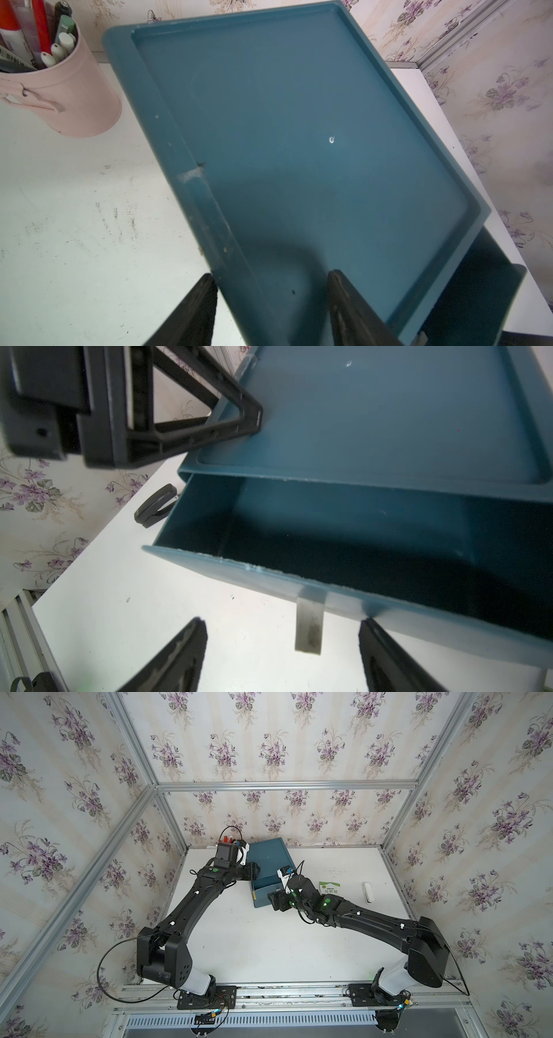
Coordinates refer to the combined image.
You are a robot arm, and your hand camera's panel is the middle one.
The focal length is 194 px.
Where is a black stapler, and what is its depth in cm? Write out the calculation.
Pixel: (155, 506)
Edges: (139, 523), (177, 489)
Apparent size = √((177 - 139)² + (523 - 489)²) = 51 px
Physical size ≈ 10.2 cm
Depth = focal length × physical size / apparent size = 194 × 10.2 / 51 = 38.8 cm
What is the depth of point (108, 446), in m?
0.078
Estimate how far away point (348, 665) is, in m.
0.234
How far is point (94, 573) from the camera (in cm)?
39.4
